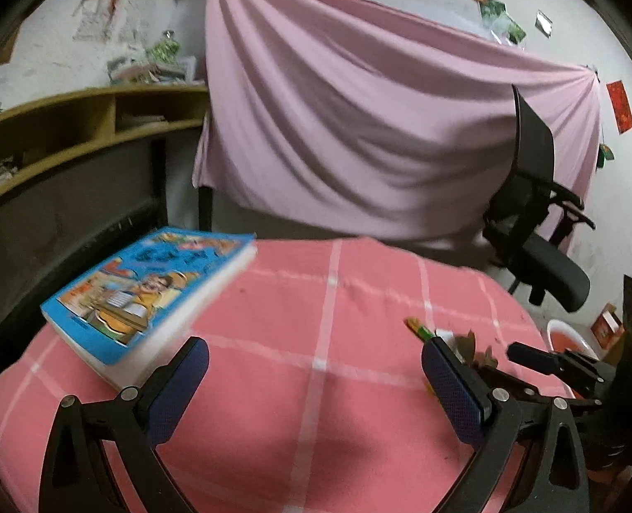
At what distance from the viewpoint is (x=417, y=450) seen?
111 millimetres

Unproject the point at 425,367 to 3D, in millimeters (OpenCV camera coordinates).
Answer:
(50, 49, 99)

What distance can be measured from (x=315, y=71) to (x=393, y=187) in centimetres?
51.5

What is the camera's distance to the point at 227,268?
0.738ft

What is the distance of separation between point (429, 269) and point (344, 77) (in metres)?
0.769

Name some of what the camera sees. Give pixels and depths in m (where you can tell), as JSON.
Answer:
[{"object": "trash", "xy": [465, 341], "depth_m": 0.199}, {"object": "black office chair", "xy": [537, 240]}, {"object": "blue picture book", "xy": [145, 296], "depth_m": 0.157}]

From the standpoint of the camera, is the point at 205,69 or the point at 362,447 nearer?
the point at 362,447

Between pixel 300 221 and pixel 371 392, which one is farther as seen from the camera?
pixel 300 221

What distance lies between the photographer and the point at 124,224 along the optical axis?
33.59 inches

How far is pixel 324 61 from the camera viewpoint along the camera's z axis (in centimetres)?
69.5

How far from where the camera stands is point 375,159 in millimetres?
859

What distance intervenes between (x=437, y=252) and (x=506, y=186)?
535 millimetres

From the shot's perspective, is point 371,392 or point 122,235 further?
point 122,235

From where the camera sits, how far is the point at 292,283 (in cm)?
23.3

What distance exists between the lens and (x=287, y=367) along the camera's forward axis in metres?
0.154

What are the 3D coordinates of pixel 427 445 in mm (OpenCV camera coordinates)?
(70, 115, 114)

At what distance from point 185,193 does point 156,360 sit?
1.153 m

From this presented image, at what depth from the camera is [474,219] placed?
90.0cm
